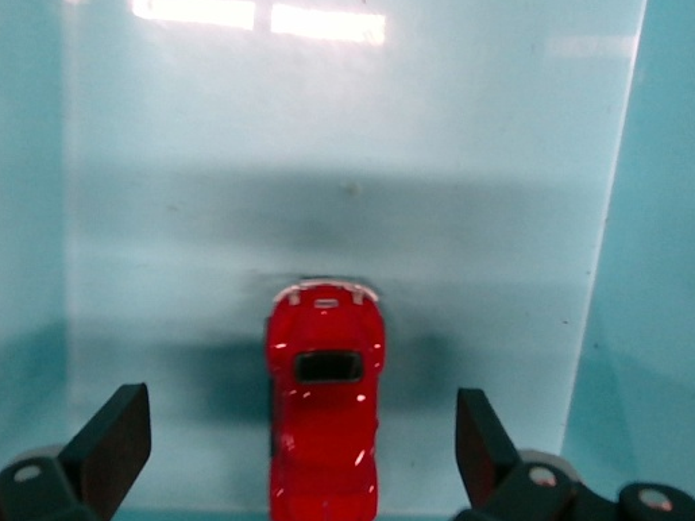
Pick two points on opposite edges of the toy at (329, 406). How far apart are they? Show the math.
Physical size ≈ 3.9 cm
Opposite edges: (271, 406), (377, 406)
Apparent size = 377 − 271 = 106 px
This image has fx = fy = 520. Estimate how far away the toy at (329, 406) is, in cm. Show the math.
Depth = focal length × physical size ÷ apparent size = 520 × 3.9 ÷ 106 = 19.1 cm
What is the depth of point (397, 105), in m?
0.20
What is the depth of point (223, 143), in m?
0.20
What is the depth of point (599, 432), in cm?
21.2
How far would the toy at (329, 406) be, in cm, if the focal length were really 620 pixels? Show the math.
Depth = focal length × physical size ÷ apparent size = 620 × 3.9 ÷ 106 = 22.8 cm
